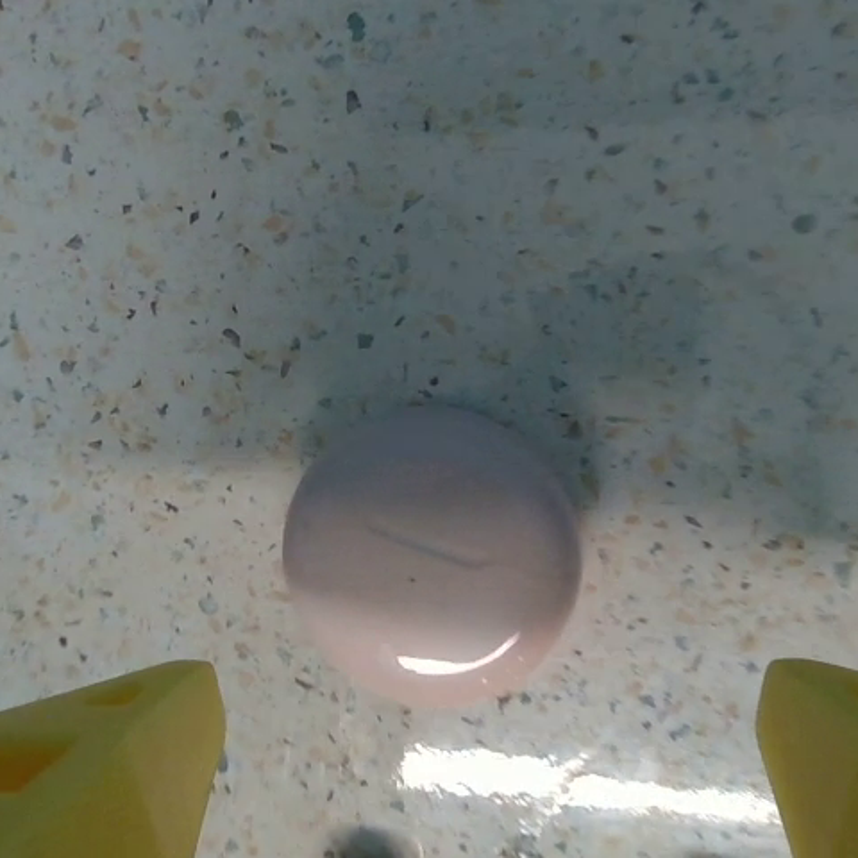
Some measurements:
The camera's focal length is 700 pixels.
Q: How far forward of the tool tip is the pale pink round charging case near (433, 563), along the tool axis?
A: 1.9cm.
